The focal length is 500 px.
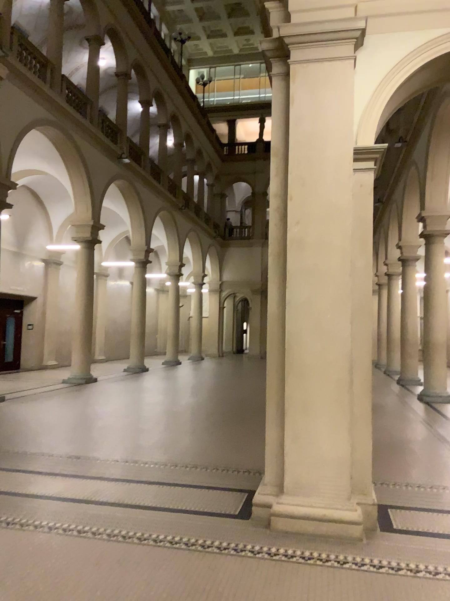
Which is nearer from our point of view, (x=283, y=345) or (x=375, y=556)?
(x=375, y=556)

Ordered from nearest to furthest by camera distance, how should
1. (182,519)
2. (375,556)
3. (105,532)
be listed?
(375,556)
(105,532)
(182,519)

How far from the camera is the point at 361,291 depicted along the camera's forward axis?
4.20 metres

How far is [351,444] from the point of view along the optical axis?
400 centimetres

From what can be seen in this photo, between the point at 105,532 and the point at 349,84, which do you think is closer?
the point at 105,532

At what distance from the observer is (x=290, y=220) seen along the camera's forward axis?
4250mm

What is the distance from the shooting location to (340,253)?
4125 mm

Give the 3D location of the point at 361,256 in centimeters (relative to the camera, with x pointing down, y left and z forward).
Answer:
(-32, -115, 420)

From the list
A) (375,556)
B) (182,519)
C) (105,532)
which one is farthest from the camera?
(182,519)

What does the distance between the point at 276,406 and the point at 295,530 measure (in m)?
0.97

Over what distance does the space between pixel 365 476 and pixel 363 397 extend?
2.06 ft

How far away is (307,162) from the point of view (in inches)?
168

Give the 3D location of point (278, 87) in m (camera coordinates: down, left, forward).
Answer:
(-1.88, -0.50, 4.54)

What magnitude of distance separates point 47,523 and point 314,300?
9.33ft

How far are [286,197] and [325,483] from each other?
7.81ft

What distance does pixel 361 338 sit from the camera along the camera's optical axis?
4.16 meters

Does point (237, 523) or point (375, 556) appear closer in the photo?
point (375, 556)

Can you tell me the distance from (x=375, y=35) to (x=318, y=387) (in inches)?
121

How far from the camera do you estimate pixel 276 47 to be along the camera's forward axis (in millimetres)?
4500

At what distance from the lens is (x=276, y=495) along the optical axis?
4.11 meters

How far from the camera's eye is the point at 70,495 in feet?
15.3

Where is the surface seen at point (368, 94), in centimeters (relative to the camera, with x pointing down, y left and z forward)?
(-174, -125, 434)

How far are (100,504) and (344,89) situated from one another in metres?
4.21
